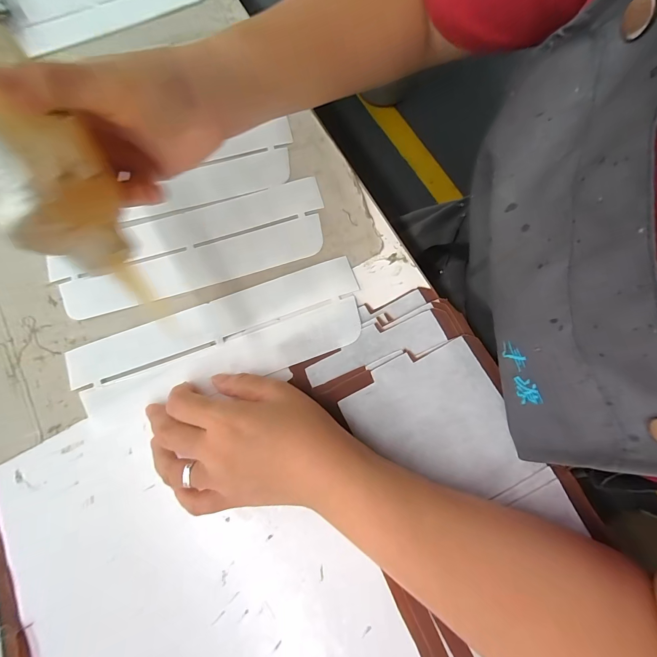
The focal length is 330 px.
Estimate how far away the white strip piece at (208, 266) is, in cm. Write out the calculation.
Endpoints: (63, 306), (321, 232)
Real size ≈ 21.8 cm
Size in pixels = √((321 - 63)² + (306 - 232)²) = 268 px
Depth = focal length · real size / size in pixels = 330 · 21.8 / 268 = 26.8 cm
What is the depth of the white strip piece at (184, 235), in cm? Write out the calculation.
Endpoints: (48, 268), (319, 193)
Real size ≈ 23.5 cm
Size in pixels = √((319 - 48)² + (268 - 193)²) = 281 px
Depth = focal length · real size / size in pixels = 330 · 23.5 / 281 = 27.6 cm
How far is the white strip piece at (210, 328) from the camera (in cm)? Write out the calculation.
Endpoints: (68, 373), (353, 273)
Real size ≈ 23.5 cm
Size in pixels = √((353 - 68)² + (373 - 273)²) = 302 px
Depth = focal length · real size / size in pixels = 330 · 23.5 / 302 = 25.7 cm
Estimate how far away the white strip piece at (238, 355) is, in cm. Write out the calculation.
Endpoints: (91, 416), (360, 319)
Real size ≈ 21.7 cm
Size in pixels = √((360 - 91)² + (416 - 319)²) = 286 px
Depth = focal length · real size / size in pixels = 330 · 21.7 / 286 = 25.0 cm
